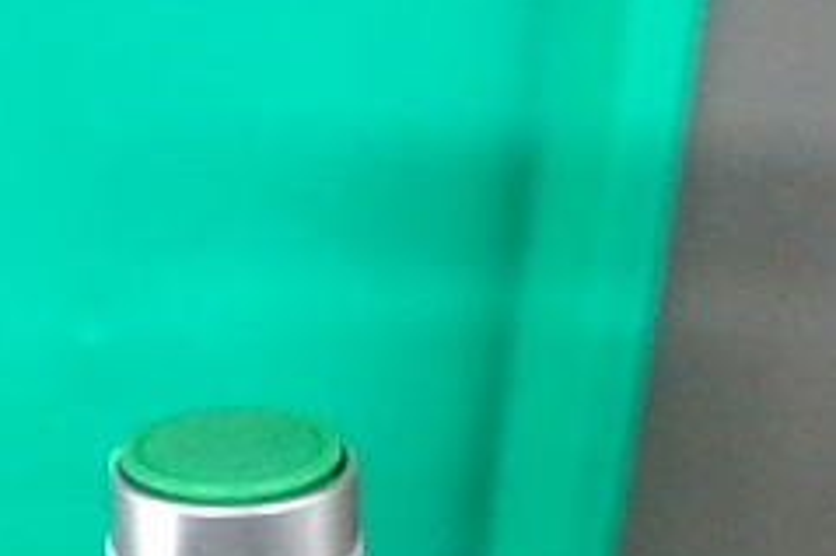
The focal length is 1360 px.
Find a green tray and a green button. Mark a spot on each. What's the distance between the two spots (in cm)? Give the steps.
Green tray: at (43, 8), depth ~ 31.3 cm
Green button: at (236, 459), depth ~ 14.7 cm
Difference across the image ~ 10.5 cm
Depth difference = 31.3 - 14.7 = 16.6 cm
Total distance = sqrt(difference across the image**2 + depth difference**2) = sqrt(10.5**2 + 16.6**2) = 19.6 cm
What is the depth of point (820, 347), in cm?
34.1
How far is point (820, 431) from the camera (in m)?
0.349
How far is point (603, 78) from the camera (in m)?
0.297
